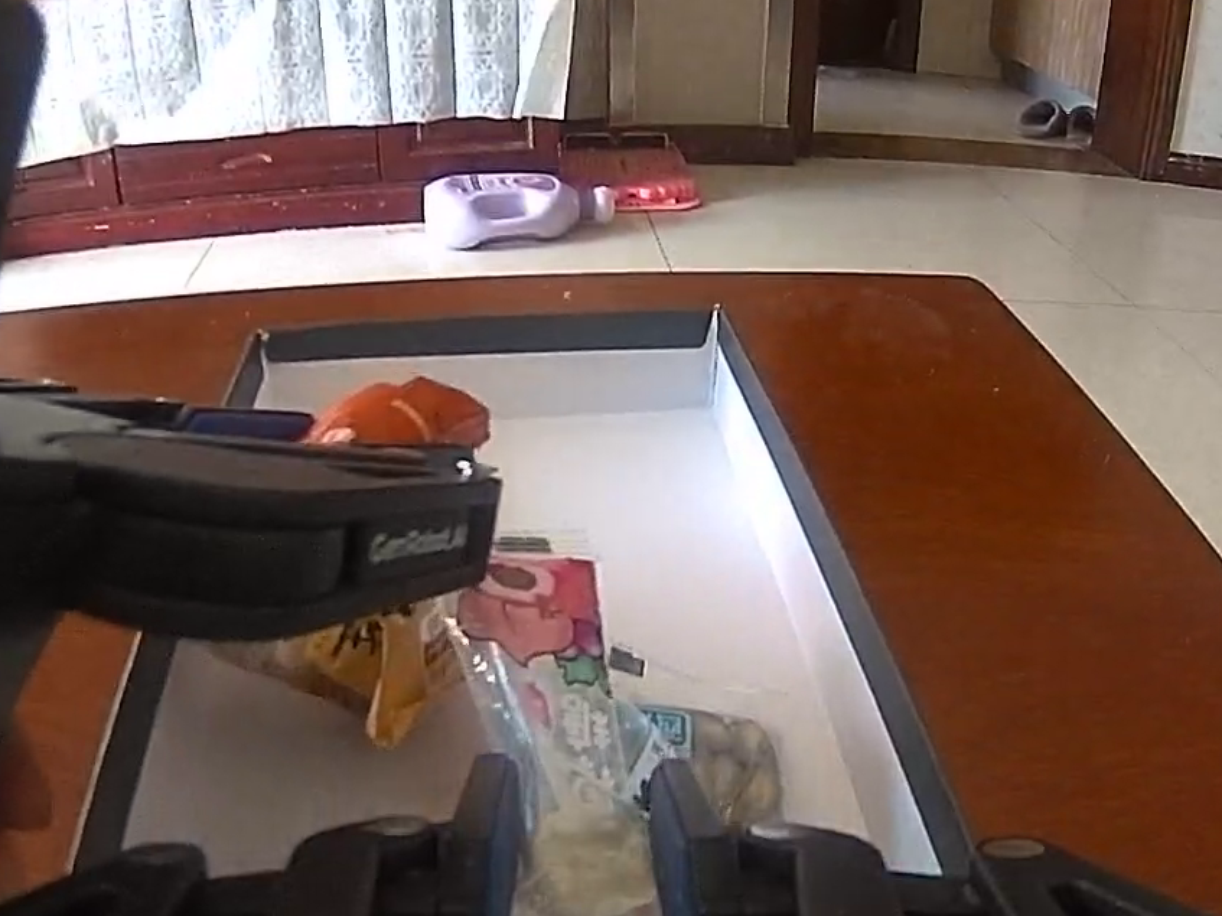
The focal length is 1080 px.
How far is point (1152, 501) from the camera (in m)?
0.354
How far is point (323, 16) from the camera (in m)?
1.661
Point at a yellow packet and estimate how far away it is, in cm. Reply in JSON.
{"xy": [387, 668], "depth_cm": 24.2}
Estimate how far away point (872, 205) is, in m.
2.032
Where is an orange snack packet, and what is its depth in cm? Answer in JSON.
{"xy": [409, 416], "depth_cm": 25.0}
